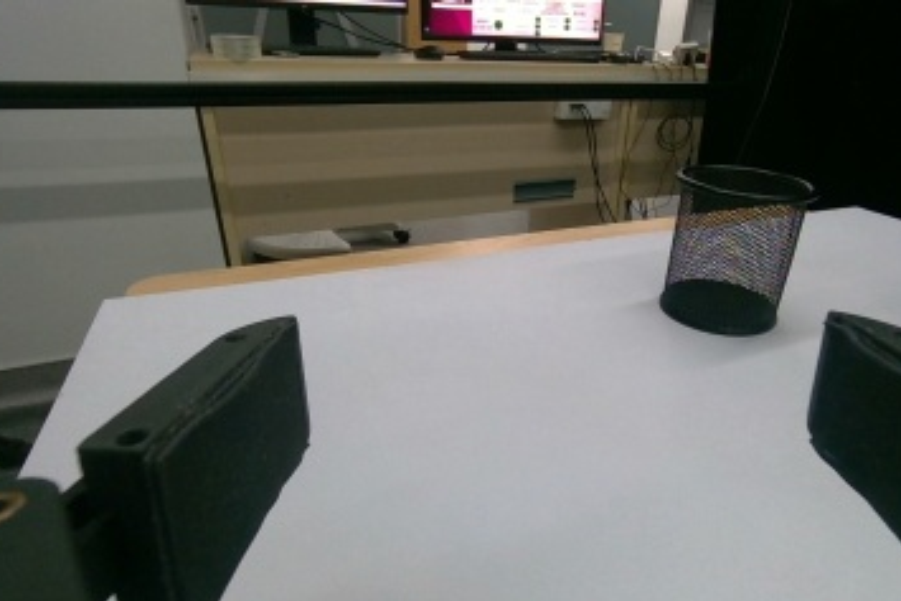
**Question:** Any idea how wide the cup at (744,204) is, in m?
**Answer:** 0.074

